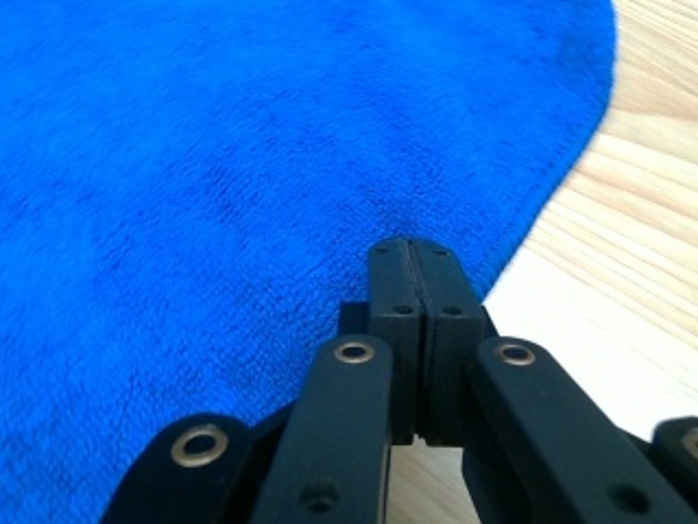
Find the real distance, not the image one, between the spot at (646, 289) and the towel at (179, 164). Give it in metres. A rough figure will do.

0.13 m

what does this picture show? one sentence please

a black robot gripper with its fingers closed is over the edge of a fuzzy blue cloth lying on a light wood surface.

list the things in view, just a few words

blue cloth, black gripper, light wood surface

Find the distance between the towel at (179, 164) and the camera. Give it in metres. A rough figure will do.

0.13 m

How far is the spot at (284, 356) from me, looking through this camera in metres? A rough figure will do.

0.10 m

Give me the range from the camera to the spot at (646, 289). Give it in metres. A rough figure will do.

0.12 m

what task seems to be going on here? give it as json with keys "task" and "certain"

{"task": "handling a cloth, maybe grasping or folding it", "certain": false}

